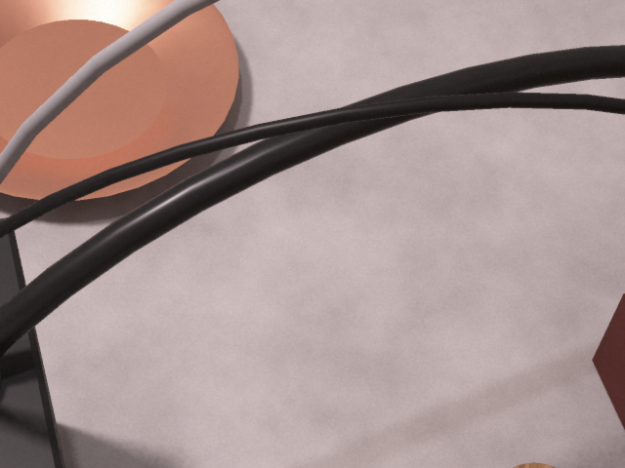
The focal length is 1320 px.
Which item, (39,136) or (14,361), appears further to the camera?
(39,136)

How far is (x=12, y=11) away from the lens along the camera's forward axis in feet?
2.156

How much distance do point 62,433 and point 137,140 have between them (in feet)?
0.495

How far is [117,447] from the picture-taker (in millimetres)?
536

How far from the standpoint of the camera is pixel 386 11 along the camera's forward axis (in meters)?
0.686

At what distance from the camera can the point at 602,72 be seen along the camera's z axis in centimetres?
41.2

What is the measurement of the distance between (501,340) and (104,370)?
6.74 inches

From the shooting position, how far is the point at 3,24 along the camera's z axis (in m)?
0.654

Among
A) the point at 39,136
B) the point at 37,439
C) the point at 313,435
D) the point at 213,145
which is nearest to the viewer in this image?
the point at 213,145

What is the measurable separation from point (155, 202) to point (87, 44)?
305 millimetres

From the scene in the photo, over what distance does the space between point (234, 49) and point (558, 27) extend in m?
0.173

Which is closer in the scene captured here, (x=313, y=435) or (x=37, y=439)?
(x=37, y=439)

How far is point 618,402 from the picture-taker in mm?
552

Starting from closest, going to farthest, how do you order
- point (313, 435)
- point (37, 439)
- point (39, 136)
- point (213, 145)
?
point (213, 145) < point (37, 439) < point (313, 435) < point (39, 136)

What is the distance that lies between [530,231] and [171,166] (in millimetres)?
168

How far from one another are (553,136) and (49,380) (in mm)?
268

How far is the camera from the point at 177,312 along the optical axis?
57.4cm

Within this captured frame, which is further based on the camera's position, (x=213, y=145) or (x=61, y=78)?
(x=61, y=78)

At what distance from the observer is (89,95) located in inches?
25.04

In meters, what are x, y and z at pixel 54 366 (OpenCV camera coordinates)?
(-0.109, 0.056, 0.555)

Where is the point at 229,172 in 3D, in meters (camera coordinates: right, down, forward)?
(-0.023, -0.017, 0.371)

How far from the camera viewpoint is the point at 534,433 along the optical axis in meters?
0.551

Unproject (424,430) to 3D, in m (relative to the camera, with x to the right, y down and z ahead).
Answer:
(0.046, 0.082, 0.549)
